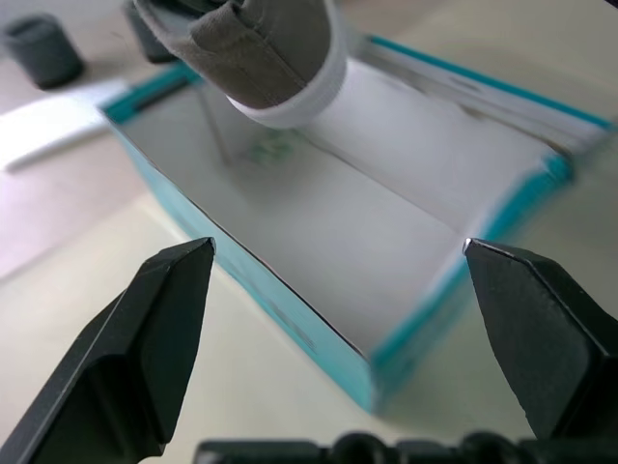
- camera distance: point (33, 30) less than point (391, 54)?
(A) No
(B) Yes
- A
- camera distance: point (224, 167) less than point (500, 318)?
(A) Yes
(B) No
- B
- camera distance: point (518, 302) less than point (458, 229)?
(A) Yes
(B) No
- A
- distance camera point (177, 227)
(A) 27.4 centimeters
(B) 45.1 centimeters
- A
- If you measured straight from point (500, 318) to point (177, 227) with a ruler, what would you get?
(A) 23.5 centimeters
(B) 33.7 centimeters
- A
